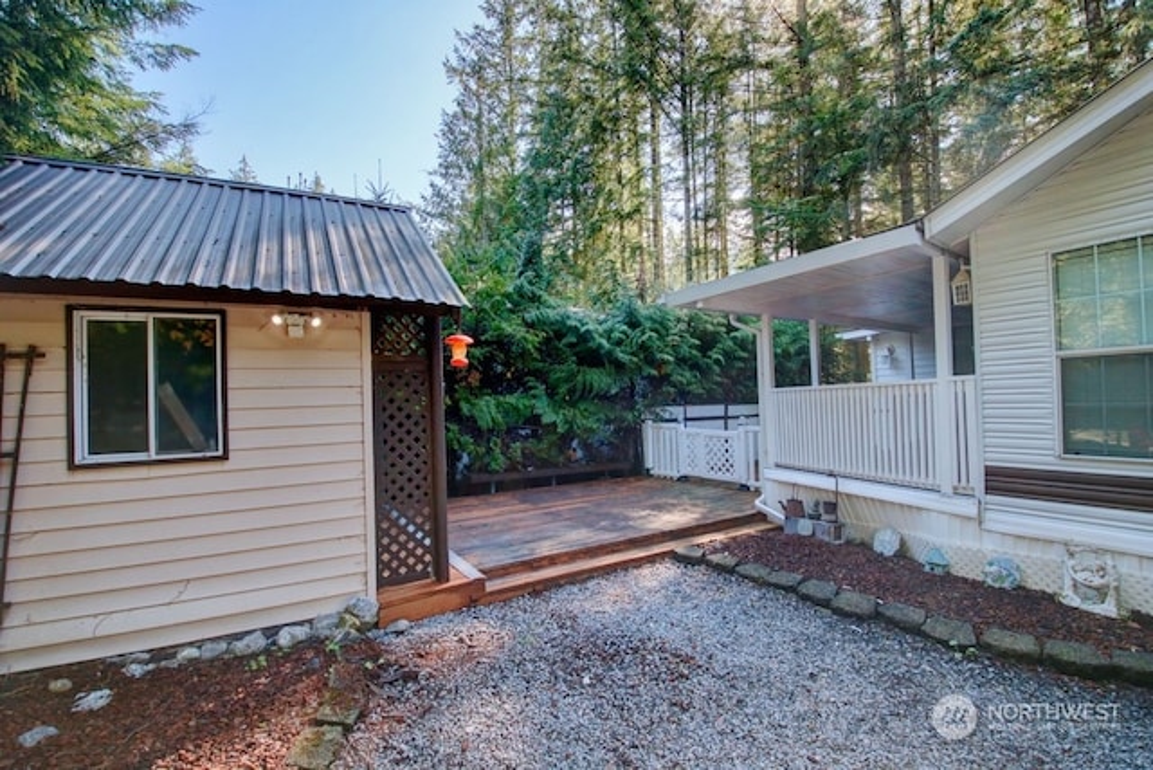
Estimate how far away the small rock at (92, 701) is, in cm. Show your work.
Edges: (72, 705), (112, 696)
Real size ≈ 23.0 cm
Size in the image = √((112 − 72)² + (705 − 696)²) = 41 px
Focal length ≈ 500 px
Distance from the camera = focal length × real size ÷ size in the image = 500 × 23.0 ÷ 41 = 280.5 cm
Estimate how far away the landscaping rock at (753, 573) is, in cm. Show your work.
Edges: (735, 569), (766, 581)
Real size ≈ 29.1 cm
Size in the image = √((766 − 735)² + (581 − 569)²) = 33 px
Distance from the camera = focal length × real size ÷ size in the image = 500 × 29.1 ÷ 33 = 440.9 cm
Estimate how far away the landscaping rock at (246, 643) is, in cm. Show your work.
Edges: (231, 652), (266, 638)
Real size ≈ 25.7 cm
Size in the image = √((266 − 231)² + (652 − 638)²) = 38 px
Distance from the camera = focal length × real size ÷ size in the image = 500 × 25.7 ÷ 38 = 338.2 cm
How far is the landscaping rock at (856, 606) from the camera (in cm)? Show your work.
Edges: (832, 600), (876, 611)
Real size ≈ 33.4 cm
Size in the image = √((876 − 832)² + (611 − 600)²) = 45 px
Distance from the camera = focal length × real size ÷ size in the image = 500 × 33.4 ÷ 45 = 371.1 cm
